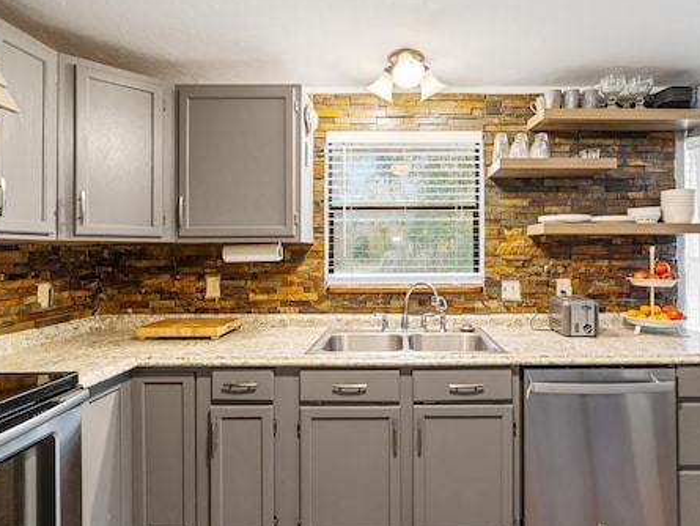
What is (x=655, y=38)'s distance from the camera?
2.08 metres

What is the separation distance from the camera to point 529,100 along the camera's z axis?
8.91 ft

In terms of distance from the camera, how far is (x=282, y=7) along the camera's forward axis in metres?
1.93

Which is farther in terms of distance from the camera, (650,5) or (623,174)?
(623,174)

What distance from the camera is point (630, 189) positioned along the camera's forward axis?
268 centimetres

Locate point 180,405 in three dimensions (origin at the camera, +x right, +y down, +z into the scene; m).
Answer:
(-0.69, 0.58, 2.09)

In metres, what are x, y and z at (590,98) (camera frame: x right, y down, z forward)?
(1.22, -0.84, 2.42)

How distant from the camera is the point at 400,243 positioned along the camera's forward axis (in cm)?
280

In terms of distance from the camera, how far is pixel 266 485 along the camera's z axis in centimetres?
207

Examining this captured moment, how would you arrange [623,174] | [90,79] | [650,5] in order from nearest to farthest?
1. [650,5]
2. [90,79]
3. [623,174]

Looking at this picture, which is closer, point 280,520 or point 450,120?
point 280,520

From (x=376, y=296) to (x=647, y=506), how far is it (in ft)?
5.10

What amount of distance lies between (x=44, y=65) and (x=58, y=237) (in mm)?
687

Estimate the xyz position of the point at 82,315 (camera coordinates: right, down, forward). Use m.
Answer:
(-1.42, 0.28, 2.76)

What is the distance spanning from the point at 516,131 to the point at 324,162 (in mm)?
1100

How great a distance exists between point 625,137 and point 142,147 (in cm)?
254

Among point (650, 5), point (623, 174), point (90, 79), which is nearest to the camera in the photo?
point (650, 5)

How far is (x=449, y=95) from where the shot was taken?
2.75 metres

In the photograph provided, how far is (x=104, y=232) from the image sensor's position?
7.41 feet

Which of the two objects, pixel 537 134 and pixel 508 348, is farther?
pixel 537 134

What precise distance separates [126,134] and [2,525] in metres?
1.60

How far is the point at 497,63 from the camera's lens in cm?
238

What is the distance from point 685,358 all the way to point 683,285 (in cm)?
96
